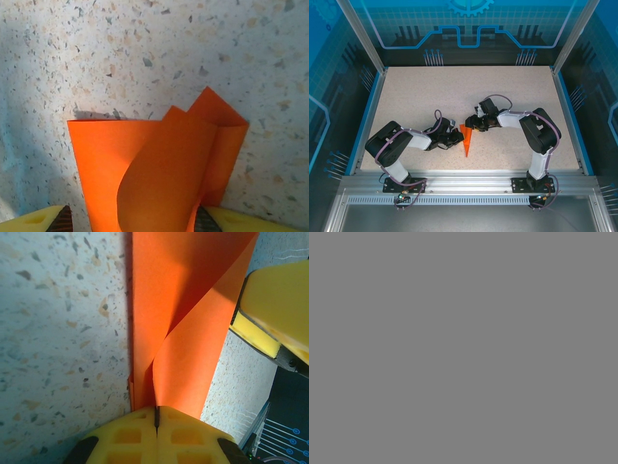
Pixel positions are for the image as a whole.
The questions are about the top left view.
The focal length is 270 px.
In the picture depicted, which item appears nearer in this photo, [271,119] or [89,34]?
[271,119]

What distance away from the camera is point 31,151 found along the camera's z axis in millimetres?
163

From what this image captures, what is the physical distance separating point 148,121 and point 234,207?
40 mm

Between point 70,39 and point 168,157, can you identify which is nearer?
point 168,157

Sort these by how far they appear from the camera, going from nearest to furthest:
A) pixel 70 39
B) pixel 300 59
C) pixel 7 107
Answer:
pixel 300 59 < pixel 70 39 < pixel 7 107

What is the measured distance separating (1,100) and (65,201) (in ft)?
0.276

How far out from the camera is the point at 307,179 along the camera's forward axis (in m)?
0.072

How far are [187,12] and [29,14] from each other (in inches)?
3.62

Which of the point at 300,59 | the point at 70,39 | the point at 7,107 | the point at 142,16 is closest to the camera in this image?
the point at 300,59

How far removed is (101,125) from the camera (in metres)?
0.112

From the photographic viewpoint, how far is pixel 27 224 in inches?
2.85

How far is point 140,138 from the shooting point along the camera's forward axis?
0.103m

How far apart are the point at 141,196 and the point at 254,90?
5.5 centimetres

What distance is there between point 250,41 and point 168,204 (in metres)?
0.059

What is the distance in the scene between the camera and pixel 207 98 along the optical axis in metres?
0.084

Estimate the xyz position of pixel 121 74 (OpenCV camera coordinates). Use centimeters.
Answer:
(-1.3, -1.6, 10.4)

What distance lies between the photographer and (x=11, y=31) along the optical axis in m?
0.148

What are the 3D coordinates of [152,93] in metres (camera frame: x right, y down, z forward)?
(-0.001, -0.008, 0.096)

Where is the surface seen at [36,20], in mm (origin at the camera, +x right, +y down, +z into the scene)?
(-59, -47, 130)

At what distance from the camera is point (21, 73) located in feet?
0.492

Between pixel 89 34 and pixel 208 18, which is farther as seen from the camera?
pixel 89 34

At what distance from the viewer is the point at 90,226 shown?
0.138 metres
